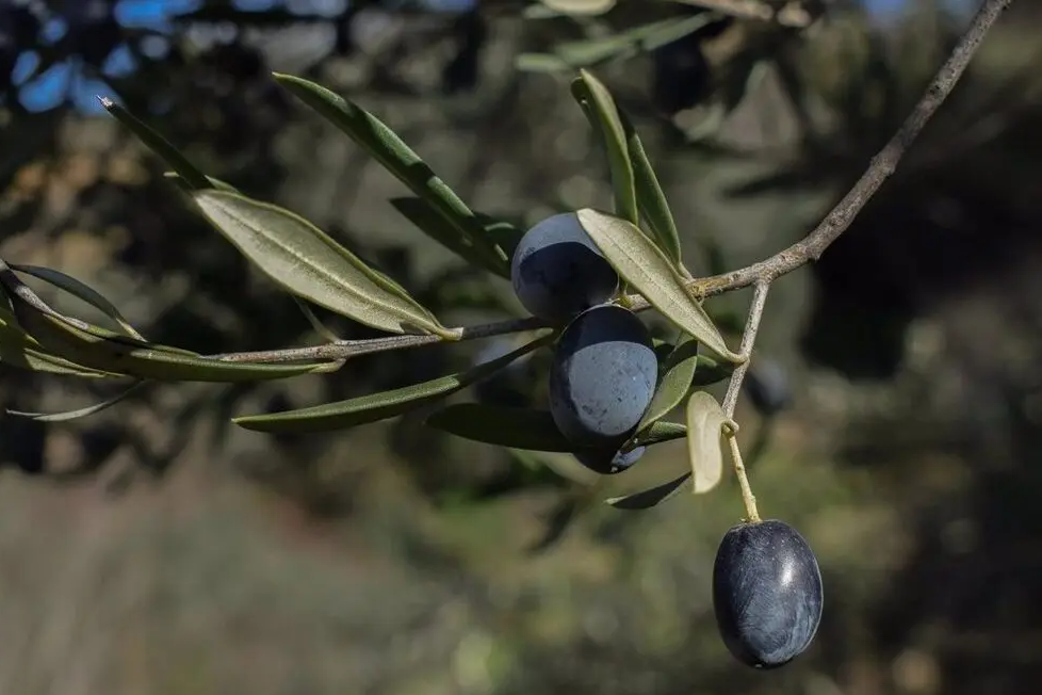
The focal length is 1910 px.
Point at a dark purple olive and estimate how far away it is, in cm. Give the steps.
Location: (766, 594)
Edges: (762, 521), (771, 667)
Size in pixels = √((771 - 762)² + (667 - 521)²) = 146 px
True size ≈ 2.2 cm
Distance = focal length × true size / size in pixels = 1910 × 2.2 / 146 = 28.8 cm
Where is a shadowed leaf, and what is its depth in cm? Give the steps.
Location: (313, 263)
Edges: (195, 195), (446, 334)
Size in pixels = √((446 - 195)² + (334 - 195)²) = 287 px
True size ≈ 4.3 cm
Distance = focal length × true size / size in pixels = 1910 × 4.3 / 287 = 28.6 cm
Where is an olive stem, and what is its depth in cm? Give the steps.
Location: (743, 478)
Edges: (728, 425), (755, 522)
Size in pixels = √((755 - 728)² + (522 - 425)²) = 101 px
True size ≈ 1.5 cm
Distance = focal length × true size / size in pixels = 1910 × 1.5 / 101 = 28.4 cm
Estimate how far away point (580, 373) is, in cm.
27.1
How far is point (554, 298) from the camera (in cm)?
28.3
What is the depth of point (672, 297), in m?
0.270
